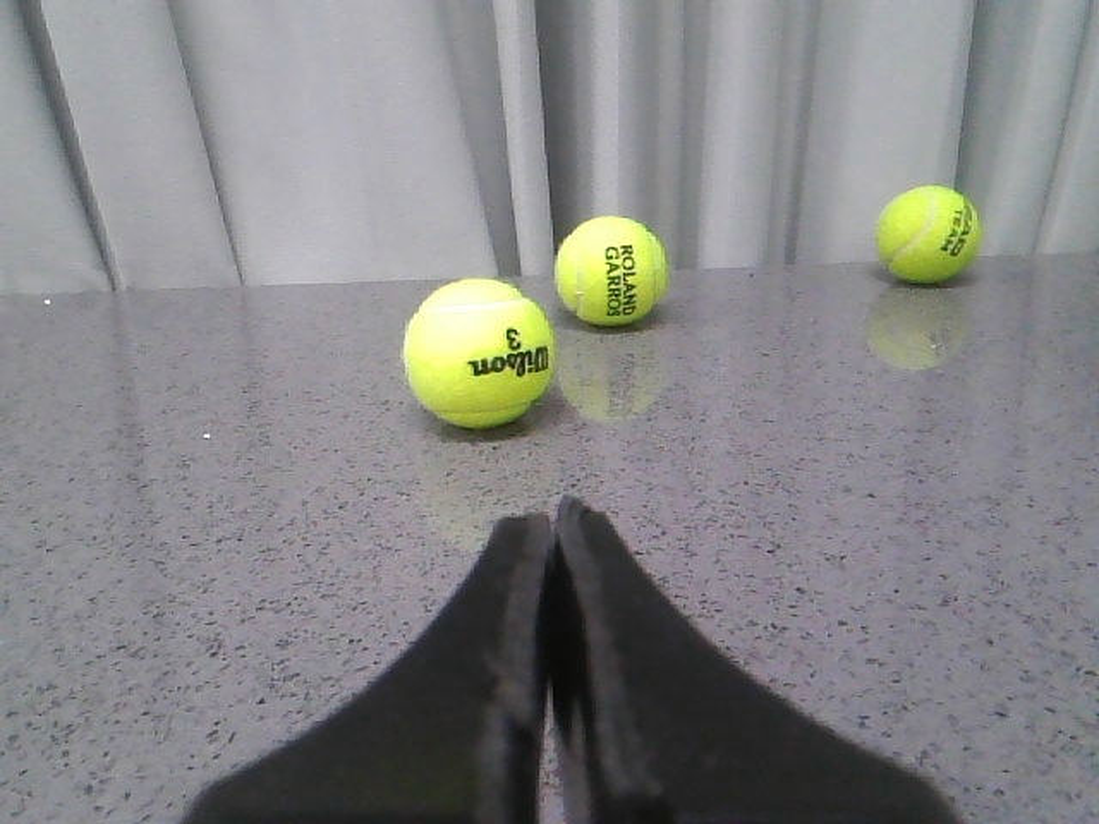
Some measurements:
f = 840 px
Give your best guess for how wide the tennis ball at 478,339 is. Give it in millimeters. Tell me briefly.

The tennis ball at 478,339 is roughly 66 mm across.

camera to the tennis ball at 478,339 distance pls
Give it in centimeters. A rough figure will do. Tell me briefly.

In this image, the depth of the tennis ball at 478,339 is roughly 36 cm.

